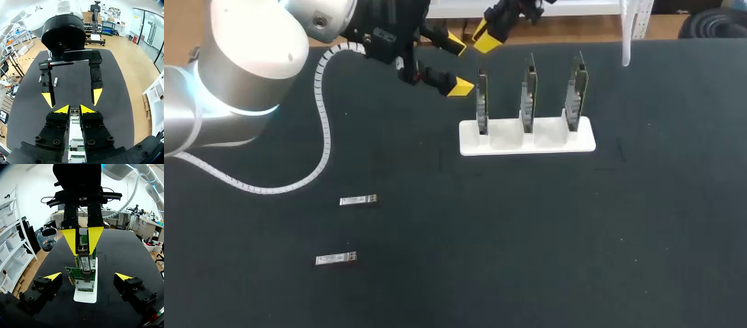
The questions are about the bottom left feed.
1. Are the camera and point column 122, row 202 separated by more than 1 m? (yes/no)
Yes.
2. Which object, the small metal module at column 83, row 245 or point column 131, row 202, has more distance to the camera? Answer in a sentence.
It would be point column 131, row 202.
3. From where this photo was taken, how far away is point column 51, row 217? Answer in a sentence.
That's 2.549 m.
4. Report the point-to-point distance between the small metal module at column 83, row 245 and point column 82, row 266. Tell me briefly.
Approximately 0.038 m.
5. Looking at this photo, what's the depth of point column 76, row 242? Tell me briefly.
Roughly 0.115 m from the viewpoint.
